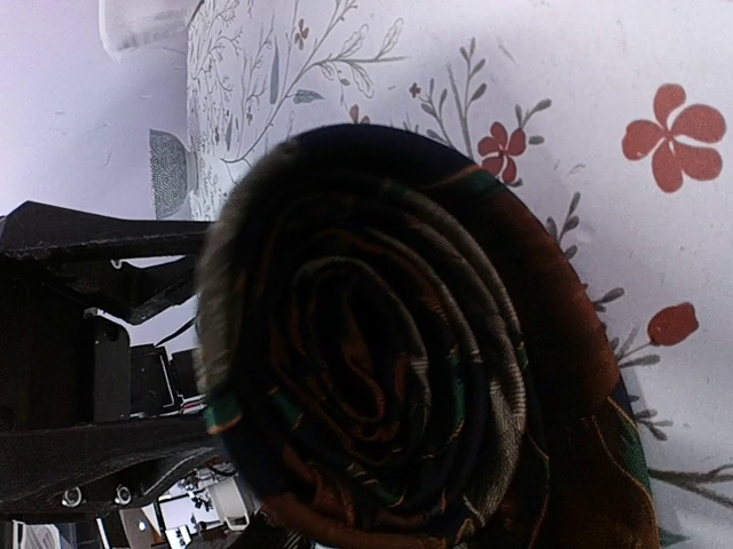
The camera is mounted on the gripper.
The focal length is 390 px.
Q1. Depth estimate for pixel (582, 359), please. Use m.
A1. 0.062 m

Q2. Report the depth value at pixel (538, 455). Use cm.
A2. 6.6 cm

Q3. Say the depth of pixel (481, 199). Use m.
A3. 0.073 m

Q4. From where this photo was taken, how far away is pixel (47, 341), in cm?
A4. 9.7 cm

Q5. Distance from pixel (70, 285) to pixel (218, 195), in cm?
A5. 24.5 cm

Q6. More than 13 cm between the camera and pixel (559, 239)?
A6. nope

